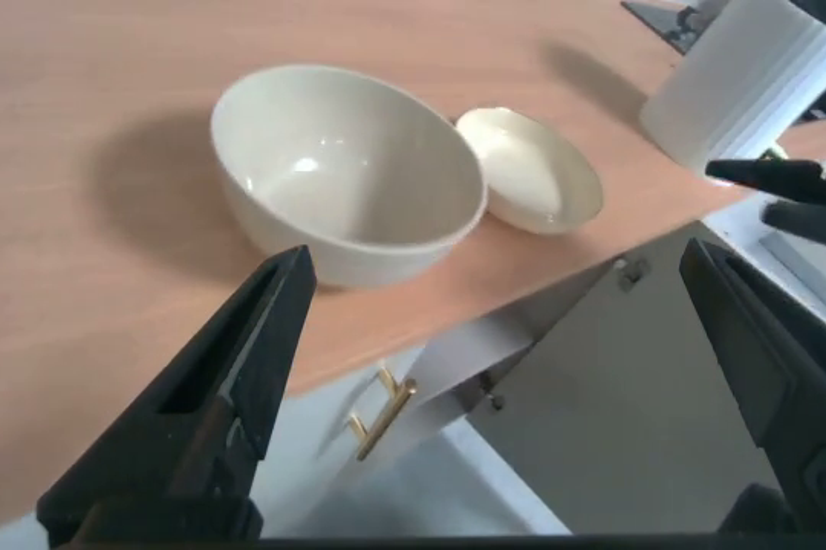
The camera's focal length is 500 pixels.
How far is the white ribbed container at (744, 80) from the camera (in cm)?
50.4
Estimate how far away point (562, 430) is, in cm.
88.5
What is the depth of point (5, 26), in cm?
27.8
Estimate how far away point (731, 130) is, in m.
0.51
